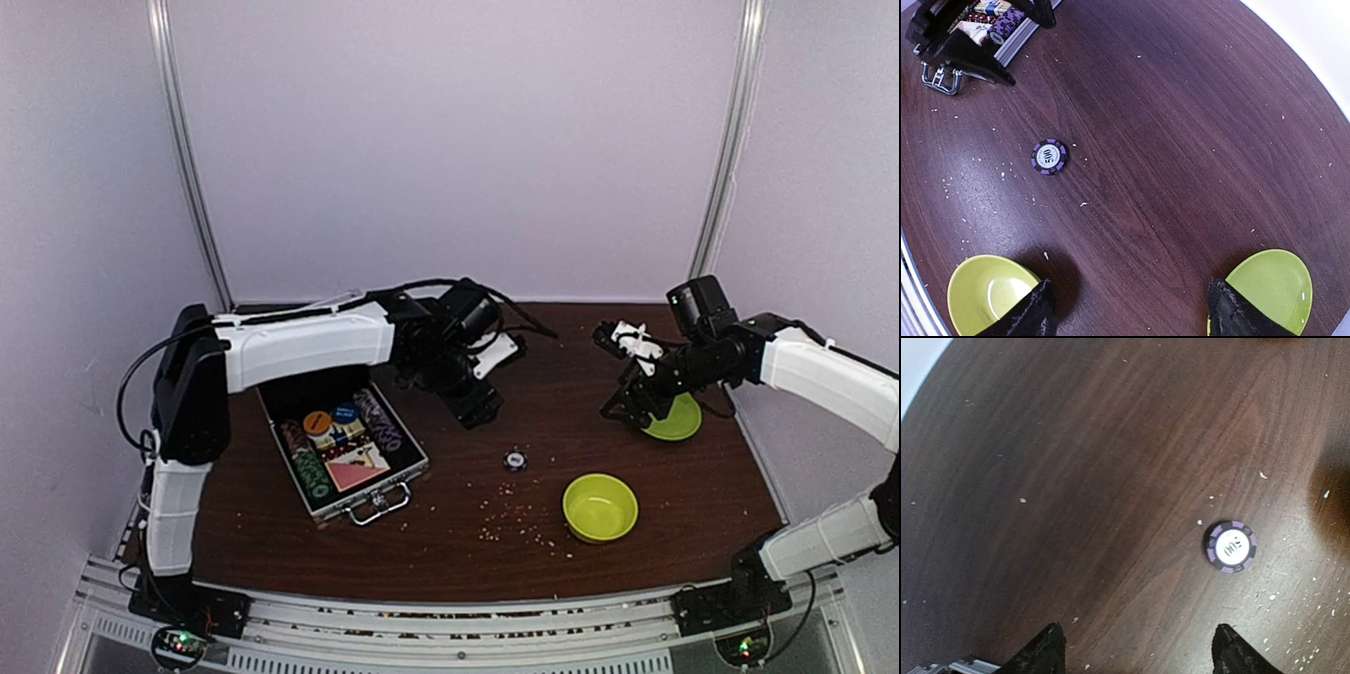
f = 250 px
1. Estimate the distance between the camera and the lone purple-and-black poker chip at (1230,546).
17.3 cm.
2. Measure how far the surface at (1178,461) and the surface at (1087,340) are from each other.
16.0 cm.
3. Guess how far the surface at (1074,558) is from the lens.
19.5 cm.
4. What is the depth value of the surface at (1178,461)?
19.0 cm.
5. What distance separates the surface at (1013,622) from the camera?
19.9 cm.
6. Find the real distance, not the image one, between the lone purple-and-black poker chip at (1230,546) and the surface at (1057,445).
16.5 cm.
